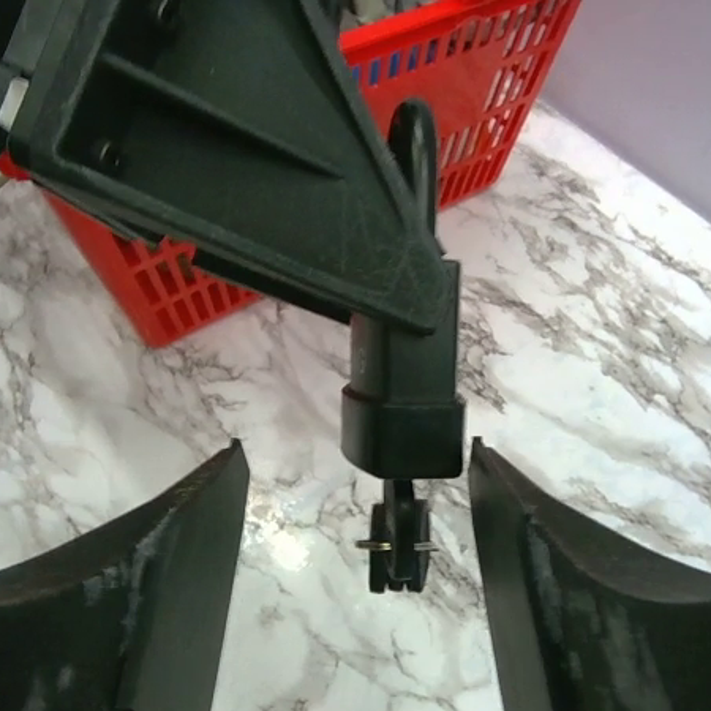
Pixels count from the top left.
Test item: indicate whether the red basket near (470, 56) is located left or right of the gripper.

right

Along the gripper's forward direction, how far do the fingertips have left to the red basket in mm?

376

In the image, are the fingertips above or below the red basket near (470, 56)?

below

